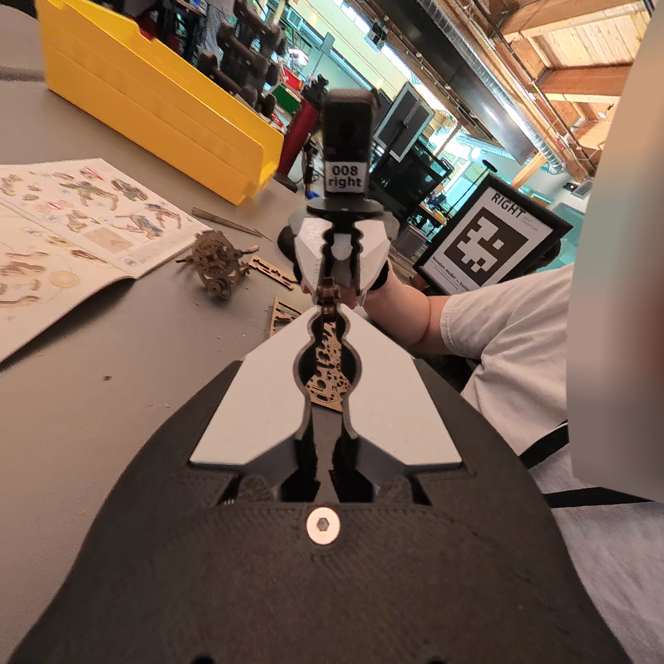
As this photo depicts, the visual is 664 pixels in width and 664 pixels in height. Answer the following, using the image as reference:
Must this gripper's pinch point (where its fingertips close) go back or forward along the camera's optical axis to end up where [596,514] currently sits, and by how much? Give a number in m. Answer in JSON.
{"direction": "forward", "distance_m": 0.081}

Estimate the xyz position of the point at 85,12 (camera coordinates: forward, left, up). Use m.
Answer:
(0.375, 0.332, 0.431)

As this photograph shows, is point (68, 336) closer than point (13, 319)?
No

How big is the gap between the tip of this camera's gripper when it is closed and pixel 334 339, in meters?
0.20

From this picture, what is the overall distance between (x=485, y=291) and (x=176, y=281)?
0.42 metres

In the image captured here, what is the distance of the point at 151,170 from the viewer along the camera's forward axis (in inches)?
15.02

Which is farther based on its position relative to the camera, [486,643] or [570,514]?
[570,514]

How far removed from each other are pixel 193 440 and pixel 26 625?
0.12 m

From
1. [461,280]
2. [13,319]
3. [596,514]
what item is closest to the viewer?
[13,319]

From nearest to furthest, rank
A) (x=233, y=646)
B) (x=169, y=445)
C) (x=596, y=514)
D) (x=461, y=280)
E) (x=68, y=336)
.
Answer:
(x=233, y=646)
(x=169, y=445)
(x=68, y=336)
(x=596, y=514)
(x=461, y=280)

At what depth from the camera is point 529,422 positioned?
0.30 metres

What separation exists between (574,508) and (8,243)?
18.84 inches

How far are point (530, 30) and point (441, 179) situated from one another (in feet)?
13.51

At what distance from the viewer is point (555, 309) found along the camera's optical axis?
331 millimetres

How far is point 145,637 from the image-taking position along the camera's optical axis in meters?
0.04

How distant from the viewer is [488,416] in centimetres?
33.7

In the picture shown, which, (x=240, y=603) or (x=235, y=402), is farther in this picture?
(x=235, y=402)

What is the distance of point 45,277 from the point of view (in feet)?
0.59

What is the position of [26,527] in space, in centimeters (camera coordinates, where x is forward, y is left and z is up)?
(12.0, 13.2, -8.4)

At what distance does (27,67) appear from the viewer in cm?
37.4

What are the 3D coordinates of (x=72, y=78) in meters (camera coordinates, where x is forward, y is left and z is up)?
(0.356, 0.331, 0.324)

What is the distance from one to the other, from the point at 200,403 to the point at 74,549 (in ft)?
0.38

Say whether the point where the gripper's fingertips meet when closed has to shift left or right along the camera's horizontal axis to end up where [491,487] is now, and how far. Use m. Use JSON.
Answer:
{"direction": "right", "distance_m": 0.035}

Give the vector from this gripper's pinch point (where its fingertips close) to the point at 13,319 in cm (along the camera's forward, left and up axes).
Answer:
(0.8, 18.3, -0.7)

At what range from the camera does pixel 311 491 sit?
20.5cm

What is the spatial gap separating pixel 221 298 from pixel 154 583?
271mm

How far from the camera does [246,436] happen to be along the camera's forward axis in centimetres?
7.0
